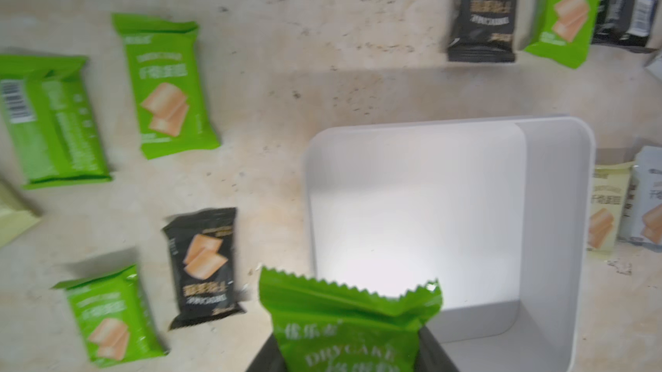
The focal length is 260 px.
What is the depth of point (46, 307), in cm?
20.0
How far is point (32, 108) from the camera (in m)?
0.169
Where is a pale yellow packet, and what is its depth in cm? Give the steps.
Position in the image: (609, 175)
Edges: (596, 251), (614, 164)
Size in pixels = sqrt((614 - 596)^2 + (251 - 164)^2) = 89 px
Actual size ≈ 7.3 cm
Distance = focal length * actual size / size in pixels = 260 * 7.3 / 89 = 21.3 cm
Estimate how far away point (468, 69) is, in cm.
20.4
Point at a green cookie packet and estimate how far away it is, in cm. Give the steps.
Position in the image: (159, 41)
Edges: (132, 86), (198, 74)
Size in pixels = sqrt((198 - 132)^2 + (86 - 74)^2) = 67 px
Actual size ≈ 4.4 cm
Distance = focal length * actual size / size in pixels = 260 * 4.4 / 67 = 17.1 cm
